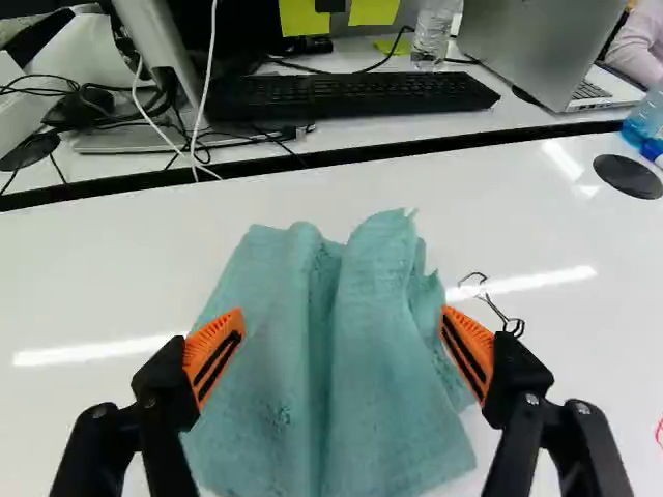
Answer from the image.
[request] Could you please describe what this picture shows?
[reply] Two black and orange gripper fingers are positioned on either side of a folded teal cloth on a glossy white desk, with a black keyboard, cables, an open laptop and a clear plastic bottle in the background.
[request] What's the z-distance of the surface at x=371, y=53 from the camera? Write numbers in words.
[reply] fifty-three centimetres
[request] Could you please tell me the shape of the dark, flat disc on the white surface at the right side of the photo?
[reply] Round, like a circle
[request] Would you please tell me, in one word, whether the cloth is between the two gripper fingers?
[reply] Yes
